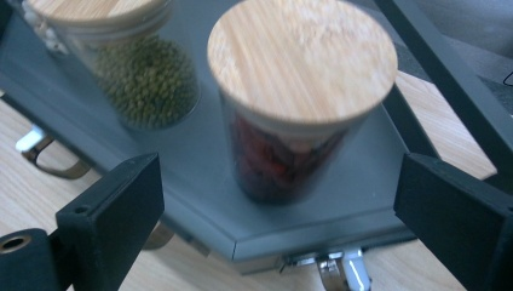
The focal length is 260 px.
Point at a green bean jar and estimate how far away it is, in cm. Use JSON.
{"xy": [124, 35], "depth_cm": 12.3}
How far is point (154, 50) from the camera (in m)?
0.14
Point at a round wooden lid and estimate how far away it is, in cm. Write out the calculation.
Position in the image: (86, 13)
Endpoints: (38, 13), (150, 13)
Span in pixels = 150 − 38 = 112 px
True span ≈ 4.7 cm
Distance from the camera = focal length × true span ÷ span in pixels = 260 × 4.7 ÷ 112 = 10.9 cm
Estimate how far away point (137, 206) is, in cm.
7.5
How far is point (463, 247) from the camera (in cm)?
6.8
